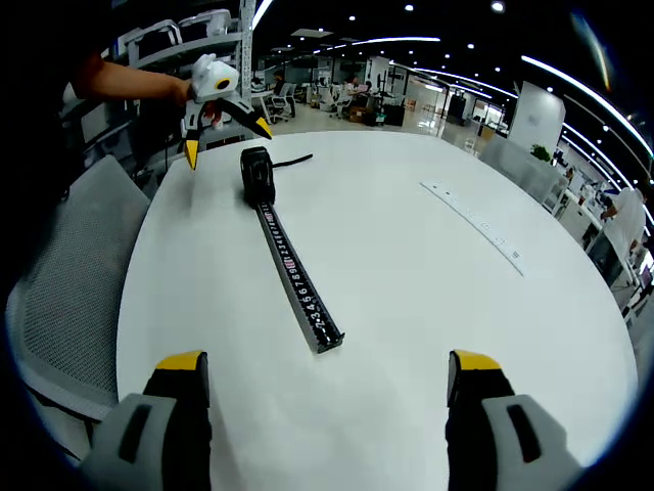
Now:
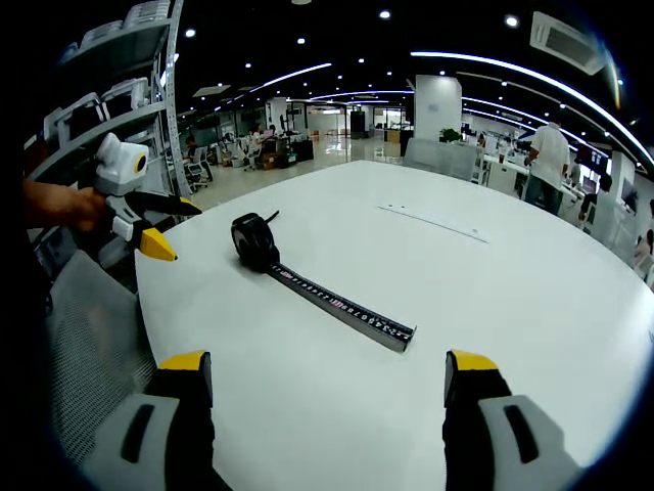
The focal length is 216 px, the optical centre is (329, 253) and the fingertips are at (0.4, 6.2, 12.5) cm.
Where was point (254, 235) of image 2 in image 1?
[251, 168]
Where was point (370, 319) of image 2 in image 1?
[307, 297]
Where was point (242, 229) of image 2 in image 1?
[245, 160]
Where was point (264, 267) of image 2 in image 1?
[253, 202]
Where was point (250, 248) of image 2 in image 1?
[248, 179]
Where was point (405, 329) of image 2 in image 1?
[334, 329]
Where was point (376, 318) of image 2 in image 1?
[314, 299]
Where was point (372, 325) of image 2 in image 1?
[303, 306]
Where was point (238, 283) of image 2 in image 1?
[226, 210]
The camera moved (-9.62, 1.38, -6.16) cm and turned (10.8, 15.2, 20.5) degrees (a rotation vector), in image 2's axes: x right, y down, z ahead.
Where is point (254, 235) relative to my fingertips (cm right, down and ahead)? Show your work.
In image 1: (251, 168)
Lens distortion: too large to triangulate
Depth ≈ 31.5 cm
Right of the camera ≈ -11.4 cm
Down from the camera ≈ -2.7 cm
From the fingertips = (right, down, depth) − fingertips = (-11.4, -2.7, 31.5) − (0.4, 6.2, 12.5) = (-11.8, -8.9, 19.0) cm
Would the fingertips close on that exact spot? no
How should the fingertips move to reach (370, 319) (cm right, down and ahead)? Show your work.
In image 1: (307, 297)
Lens distortion: small
Corrected for the turn = (307, 297) rotated by (-10.8, -15.2, -20.5) degrees = (271, 361)
Shift in x = 271 − 370 = -99 px
Pixels from centre = 271 − 329 = -58 px
Depth = (focal length × move right − pixels from centre × move ahead) ÷ shift = (216 × (-9.62) − (-58) × (-6.16)) ÷ (-99) = (-2077.92 − 357.28) ÷ (-99) = -2435.2 ÷ (-99) = 24.6 cm
Right of the camera ≈ 4.8 cm
Down from the camera ≈ 7.9 cm
From the fingertips = (right, down, depth) − fingertips = (4.8, 7.9, 24.6) − (0.4, 6.2, 12.5) = (4.4, 1.7, 12.1) cm
Would the fingertips close on that exact spot? no
